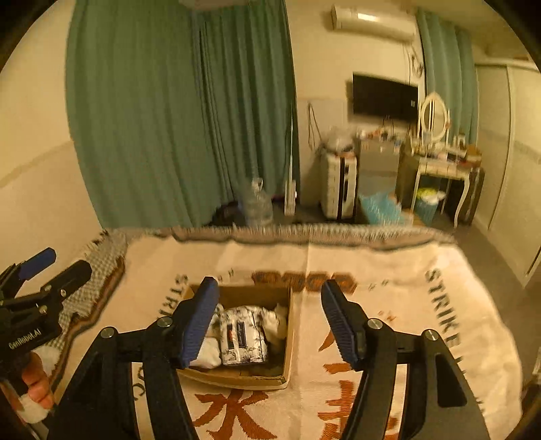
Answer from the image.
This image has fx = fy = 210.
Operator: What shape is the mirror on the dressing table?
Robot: Oval
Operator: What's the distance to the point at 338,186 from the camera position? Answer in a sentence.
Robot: The distance from the camera to the point at 338,186 is 1.697 meters.
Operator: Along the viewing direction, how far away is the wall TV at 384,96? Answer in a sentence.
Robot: From the lens, the wall TV at 384,96 is about 1.479 meters away.
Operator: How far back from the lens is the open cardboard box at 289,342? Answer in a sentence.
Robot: The camera depth at the open cardboard box at 289,342 is 0.300 meters.
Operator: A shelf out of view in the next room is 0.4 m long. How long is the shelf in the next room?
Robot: The shelf in the next room is 0.4 m long.
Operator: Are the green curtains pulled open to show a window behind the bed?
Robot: No, the curtains hang closed and no window can be seen.
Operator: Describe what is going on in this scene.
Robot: Black robot gripper parts reach in over a bed with a cream patterned cover, where an open box holds some bundled fabric items. Behind the bed are long green curtains, a wall-mounted screen, an air conditioner and a small dressing table with a mirror. Part of a person's hand shows at the lower left.
